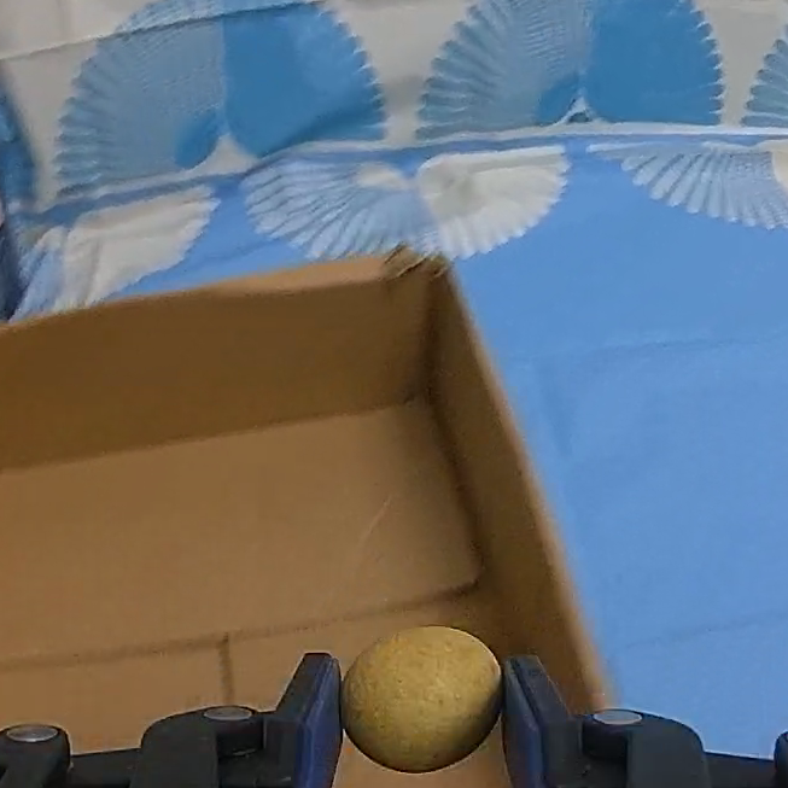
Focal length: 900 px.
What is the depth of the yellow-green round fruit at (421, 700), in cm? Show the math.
Physical size ≈ 2.3 cm
Opposite edges: (421, 628), (421, 771)
Size in the image = 771 - 628 = 143 px
Distance = focal length · physical size / size in the image = 900 · 2.3 / 143 = 14.5 cm
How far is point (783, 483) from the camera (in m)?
0.498
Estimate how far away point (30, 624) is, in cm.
42.2
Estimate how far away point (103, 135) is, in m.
0.661
